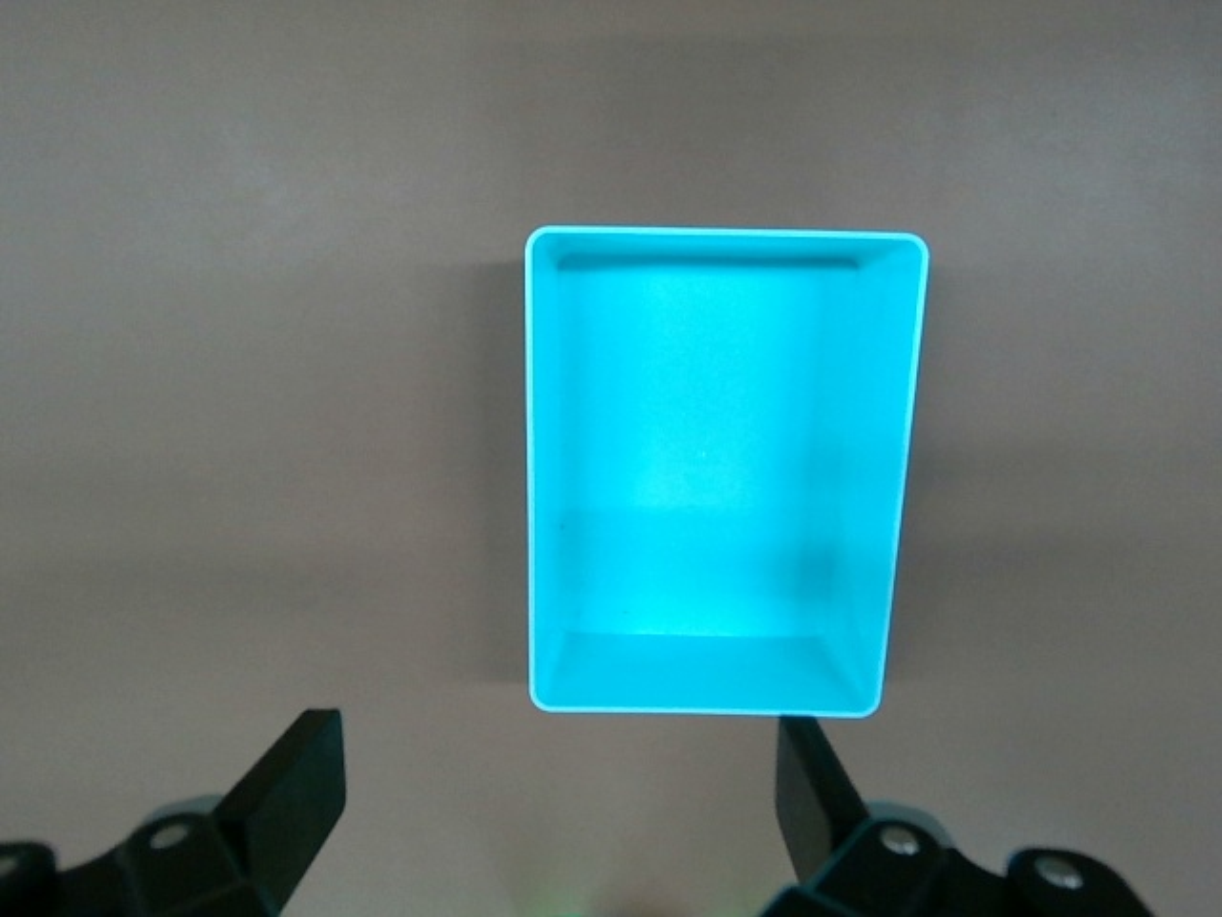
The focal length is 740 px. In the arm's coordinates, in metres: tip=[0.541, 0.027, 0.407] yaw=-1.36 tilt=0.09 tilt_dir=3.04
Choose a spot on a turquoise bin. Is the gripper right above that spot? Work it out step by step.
Turquoise bin: pixel (722, 373)
Spot straight below the gripper: (609, 438)
Error right in the image ≈ 0.082 m
Error up in the image ≈ 0.046 m
Image right, in the arm's axes = (cos(yaw), sin(yaw)) = (cos(-1.36), sin(-1.36)) = (0.209, -0.978)
Image up, in the arm's axes = (-sin(yaw), cos(yaw)) = (0.978, 0.209)
Move = error right × image right + error up × image up = 0.082 × (0.209, -0.978) + 0.046 × (0.978, 0.209) = (0.062, -0.071) m
Target = tip + move = (0.541, 0.027) + (0.062, -0.071) = (0.603, -0.044) m
Distance to move = √(0.062² + (-0.071)²) = 0.094 m
Lined up (within 0.02 m)? 0.094 ≥ 0.02, so no
